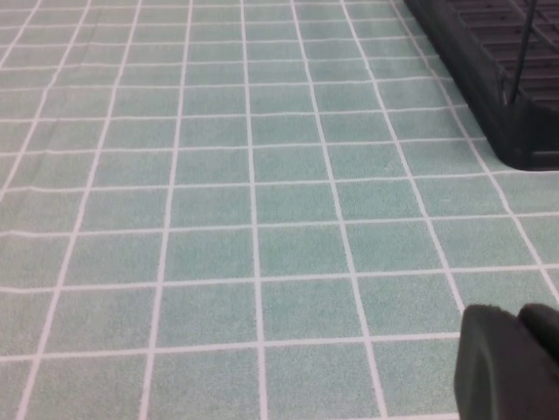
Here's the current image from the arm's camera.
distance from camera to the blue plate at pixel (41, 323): Not in the image.
tiled table (x, y): (219, 227)
point-to-point distance the spot at (244, 280)–the spot at (17, 135): 223 millimeters.
measured distance the spot at (129, 349) to the spot at (260, 12): 417 millimeters.
